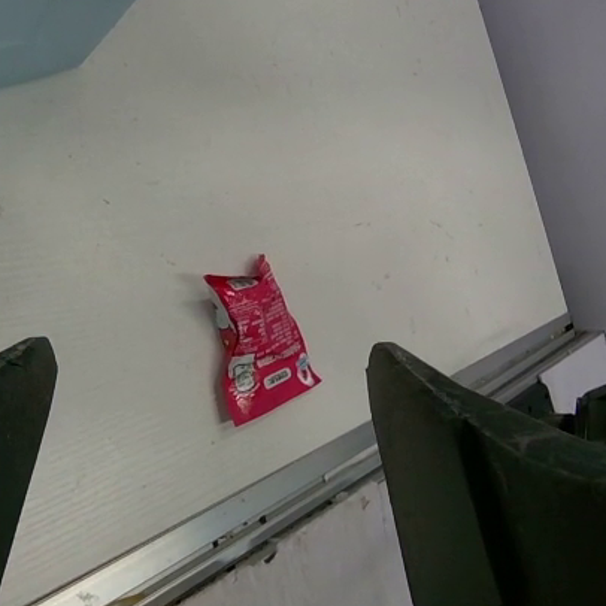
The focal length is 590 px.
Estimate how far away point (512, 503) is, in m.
0.073
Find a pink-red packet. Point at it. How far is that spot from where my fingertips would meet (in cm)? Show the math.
Where the fingertips would meet: pixel (207, 353), depth ≈ 14.9 cm
Pink-red packet: pixel (267, 370), depth ≈ 40.3 cm
Forward = object depth - fingertip depth = 40.3 - 14.9 = 25.4 cm
Right of the fingertips ≈ 3.2 cm
Down from the fingertips ≈ 4.0 cm
Total distance = √(forward² + right² + down²) = √(25.4² + 3.2² + 4.0²) = 25.9 cm
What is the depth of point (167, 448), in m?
0.357
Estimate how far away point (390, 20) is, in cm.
59.4
